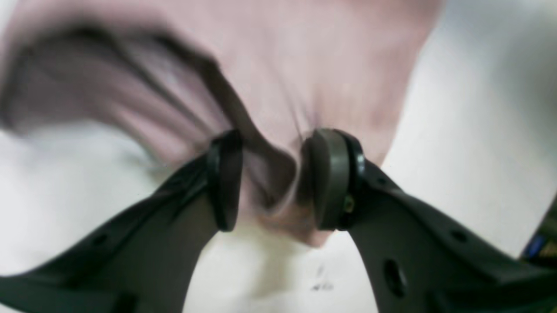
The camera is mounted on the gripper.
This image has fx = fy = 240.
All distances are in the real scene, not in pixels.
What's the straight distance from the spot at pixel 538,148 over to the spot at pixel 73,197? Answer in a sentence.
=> distance from the spot at pixel 538,148 to the spot at pixel 73,197 is roughly 312 millimetres
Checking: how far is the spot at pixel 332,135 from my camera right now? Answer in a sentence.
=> The spot at pixel 332,135 sits 97 millimetres from the camera.
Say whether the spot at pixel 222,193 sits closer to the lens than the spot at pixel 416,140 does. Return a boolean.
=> True
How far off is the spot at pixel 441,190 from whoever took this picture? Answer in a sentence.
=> The image puts the spot at pixel 441,190 at a depth of 162 millimetres.
